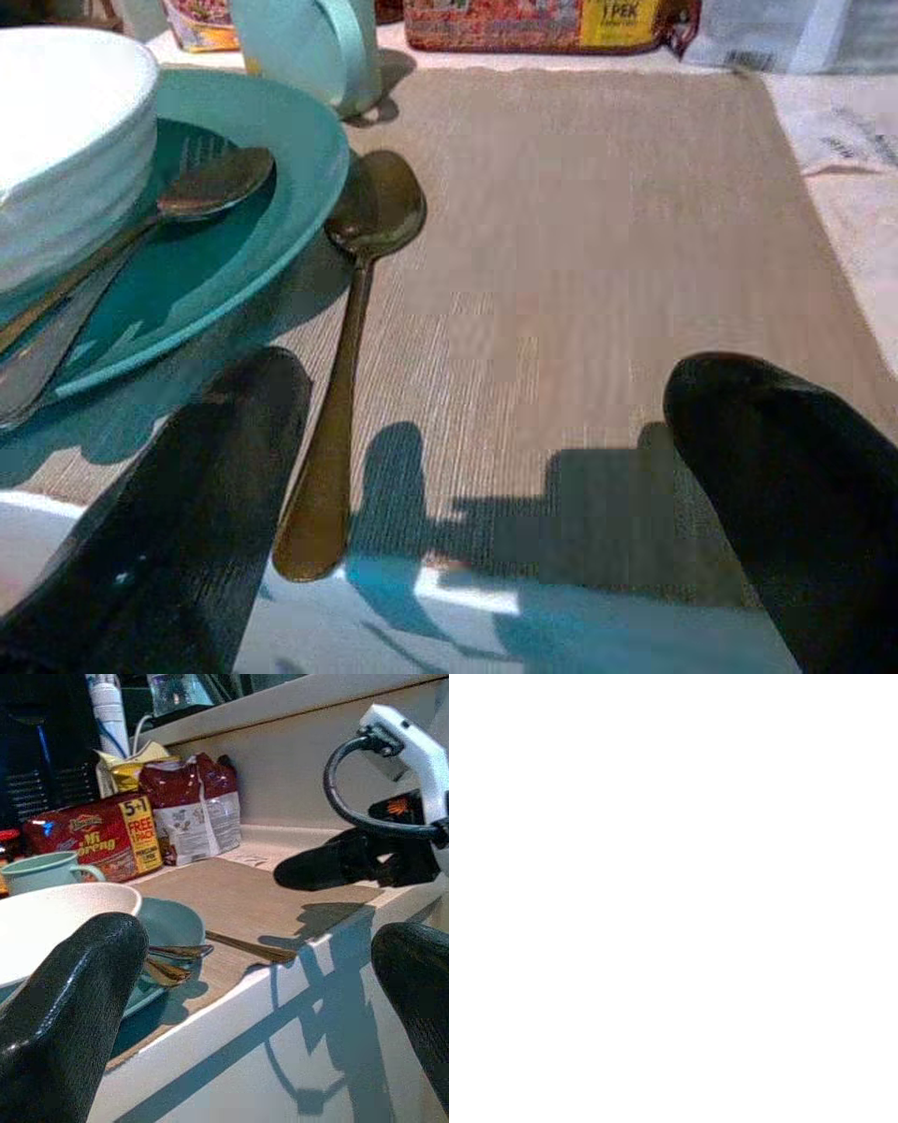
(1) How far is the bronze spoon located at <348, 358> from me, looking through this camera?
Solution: 7.0 inches
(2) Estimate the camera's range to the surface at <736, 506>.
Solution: 3.3 inches
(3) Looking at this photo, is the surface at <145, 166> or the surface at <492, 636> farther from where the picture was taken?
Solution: the surface at <145, 166>
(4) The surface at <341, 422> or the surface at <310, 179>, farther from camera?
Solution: the surface at <310, 179>
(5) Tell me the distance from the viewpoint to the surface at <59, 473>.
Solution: 6.1 inches
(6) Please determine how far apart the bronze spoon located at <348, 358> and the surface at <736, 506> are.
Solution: 4.8 inches
